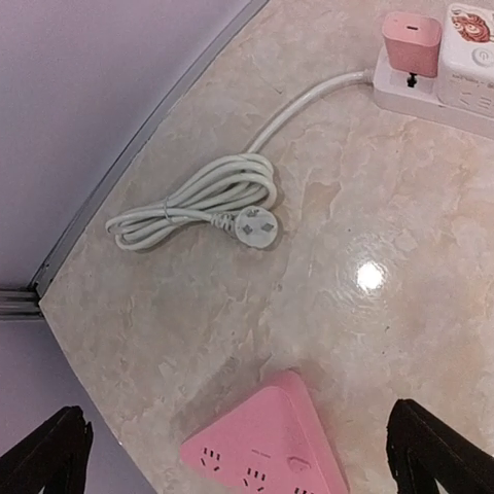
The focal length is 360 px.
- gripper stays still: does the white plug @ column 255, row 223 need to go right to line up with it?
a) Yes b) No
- b
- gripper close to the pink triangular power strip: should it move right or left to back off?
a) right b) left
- b
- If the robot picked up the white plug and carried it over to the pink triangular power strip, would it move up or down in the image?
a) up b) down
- b
